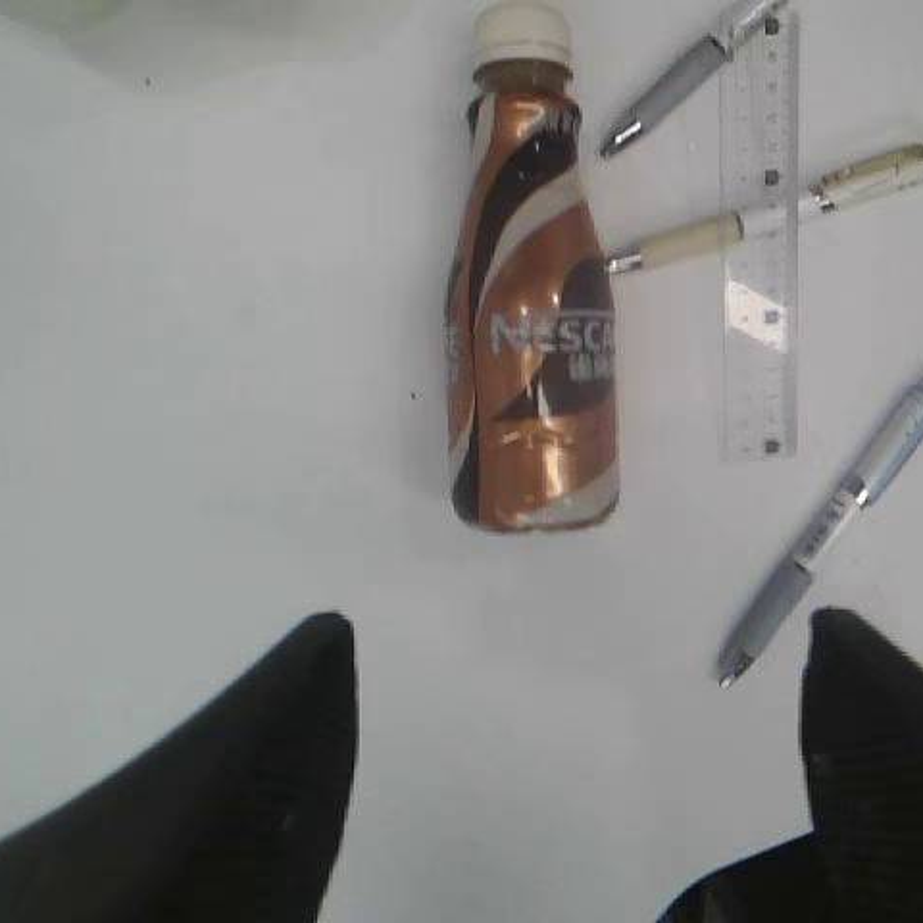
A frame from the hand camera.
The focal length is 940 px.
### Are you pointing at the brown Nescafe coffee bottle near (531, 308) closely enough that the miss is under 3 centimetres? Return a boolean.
true

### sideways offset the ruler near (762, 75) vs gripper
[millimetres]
right 68 millimetres

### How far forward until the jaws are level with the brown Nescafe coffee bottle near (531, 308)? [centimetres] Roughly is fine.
18 centimetres

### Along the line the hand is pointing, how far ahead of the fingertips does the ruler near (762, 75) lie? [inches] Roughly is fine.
11 inches

